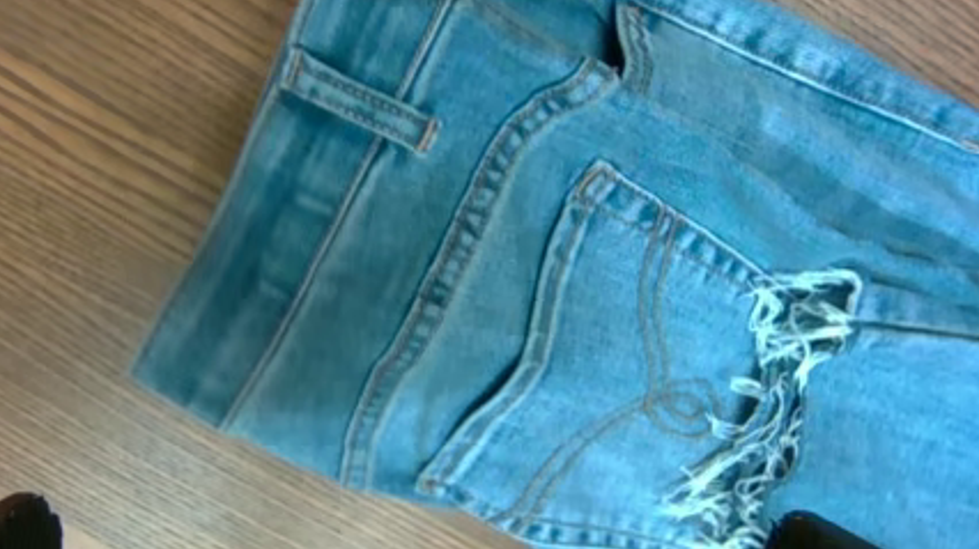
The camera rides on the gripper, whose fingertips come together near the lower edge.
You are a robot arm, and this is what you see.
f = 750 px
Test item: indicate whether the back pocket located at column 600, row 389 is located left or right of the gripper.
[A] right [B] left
[A]
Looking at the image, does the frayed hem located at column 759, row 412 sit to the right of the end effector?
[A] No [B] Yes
[B]
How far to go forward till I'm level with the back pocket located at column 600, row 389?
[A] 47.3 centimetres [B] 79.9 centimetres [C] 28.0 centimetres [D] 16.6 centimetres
[D]
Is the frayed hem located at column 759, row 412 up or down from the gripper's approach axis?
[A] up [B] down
[B]
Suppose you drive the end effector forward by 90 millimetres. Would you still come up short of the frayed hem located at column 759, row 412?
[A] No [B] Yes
[B]
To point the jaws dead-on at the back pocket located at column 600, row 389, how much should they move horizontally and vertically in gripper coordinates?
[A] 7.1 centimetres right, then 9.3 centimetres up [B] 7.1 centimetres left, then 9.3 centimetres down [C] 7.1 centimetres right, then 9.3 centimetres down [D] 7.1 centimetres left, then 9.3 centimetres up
[C]
